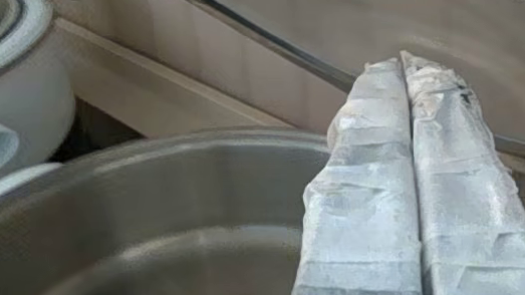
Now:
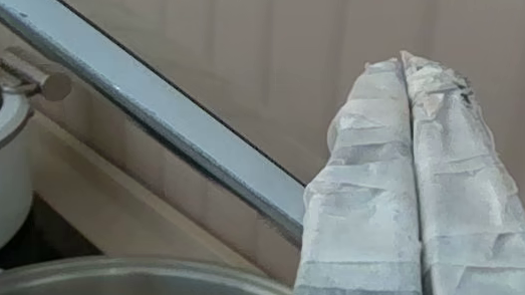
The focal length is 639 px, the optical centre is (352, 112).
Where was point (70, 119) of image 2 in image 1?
[92, 17]
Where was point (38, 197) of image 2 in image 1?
[76, 95]
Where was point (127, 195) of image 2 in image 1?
[168, 84]
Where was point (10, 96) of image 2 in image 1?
out of view
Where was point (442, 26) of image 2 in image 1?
out of view
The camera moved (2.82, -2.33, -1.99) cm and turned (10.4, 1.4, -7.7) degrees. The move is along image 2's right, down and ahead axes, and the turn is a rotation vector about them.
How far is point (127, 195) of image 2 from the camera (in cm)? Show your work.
In image 1: (168, 84)
Lens distortion: small
Corrected for the turn = (168, 84) rotated by (-10.4, -1.4, 7.7) degrees = (148, 175)
Parallax in x = 148 - 127 = 21 px
Pixels from centre = 148 - 352 = -204 px
Depth = (focal length · move right - pixels from centre · move ahead) / parallax = (639 · 2.82 - (-204) · (-1.99)) / 21 = (1801.98 - 405.96) / 21 = 1396.02 / 21 = 66.5 cm
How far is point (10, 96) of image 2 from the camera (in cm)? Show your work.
In image 1: out of view, so can't triangulate
Estimated depth ≈ 61.3 cm
